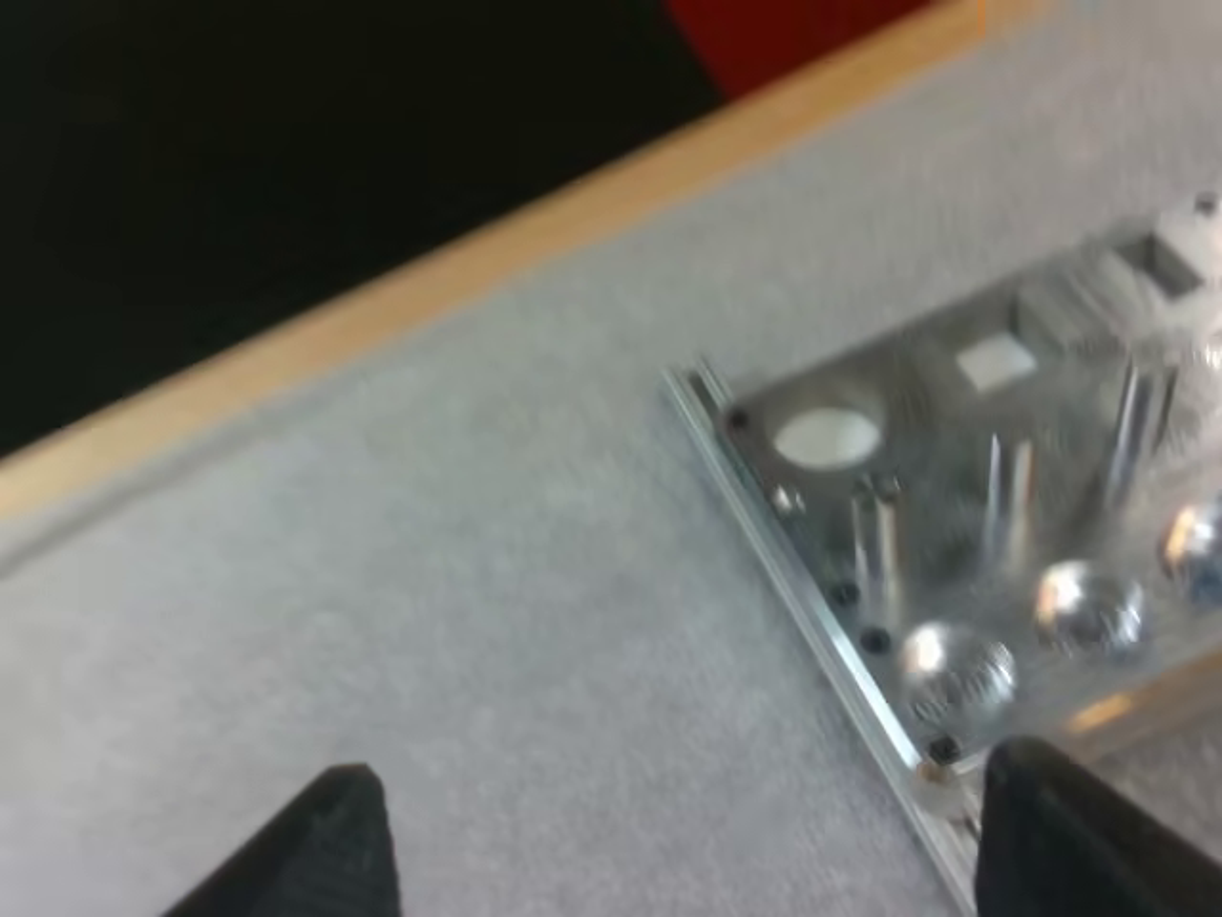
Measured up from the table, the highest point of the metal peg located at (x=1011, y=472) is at 99 millimeters.
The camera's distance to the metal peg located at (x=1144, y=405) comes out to 421 millimeters.
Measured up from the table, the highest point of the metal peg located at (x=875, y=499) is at 102 millimeters.
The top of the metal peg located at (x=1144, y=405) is 102 millimeters above the table.
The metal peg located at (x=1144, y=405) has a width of 18 millimeters.
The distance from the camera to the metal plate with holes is 441 millimeters.
